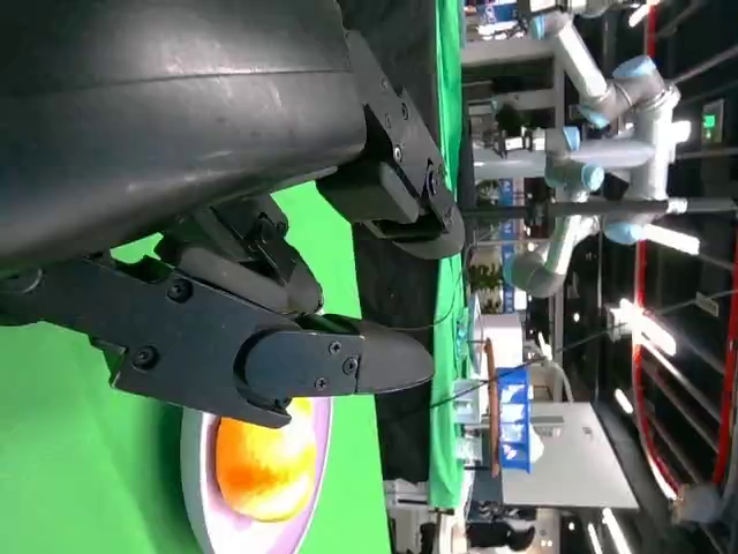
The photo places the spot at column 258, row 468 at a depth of 248 millimetres.
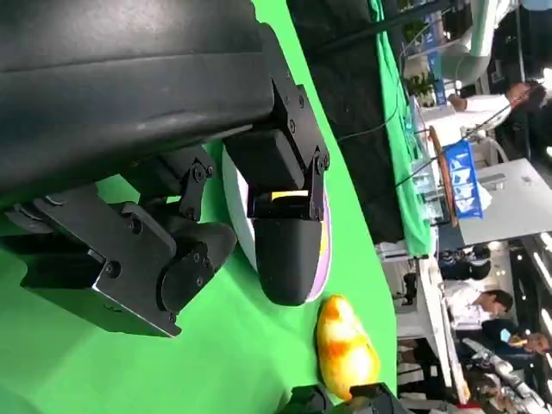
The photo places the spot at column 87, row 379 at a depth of 135 millimetres.
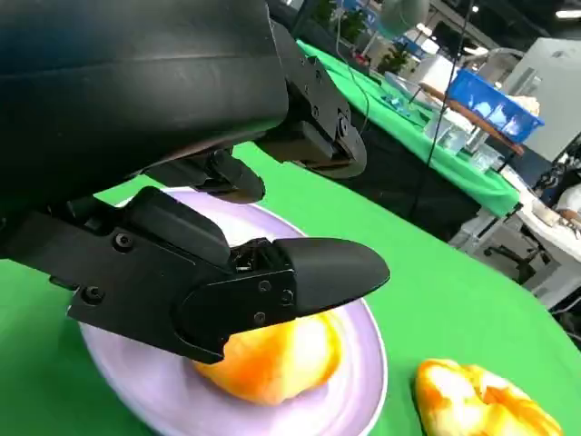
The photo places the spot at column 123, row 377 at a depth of 153 millimetres.
